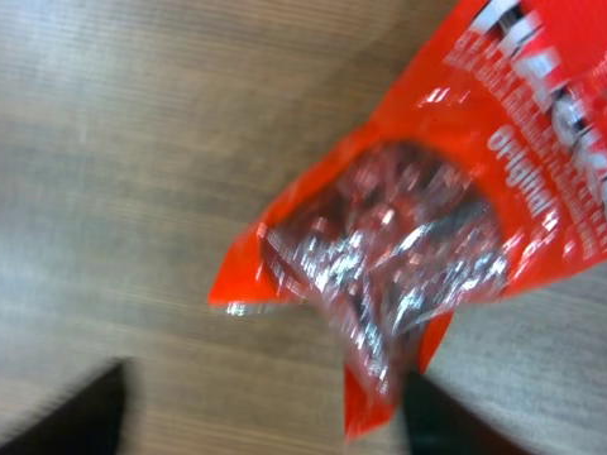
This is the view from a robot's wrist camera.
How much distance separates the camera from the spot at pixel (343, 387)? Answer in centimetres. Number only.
20.2
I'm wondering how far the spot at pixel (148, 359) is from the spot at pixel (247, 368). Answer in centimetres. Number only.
4.9
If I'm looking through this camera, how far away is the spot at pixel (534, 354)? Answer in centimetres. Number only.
19.7
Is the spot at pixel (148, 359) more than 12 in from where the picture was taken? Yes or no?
no
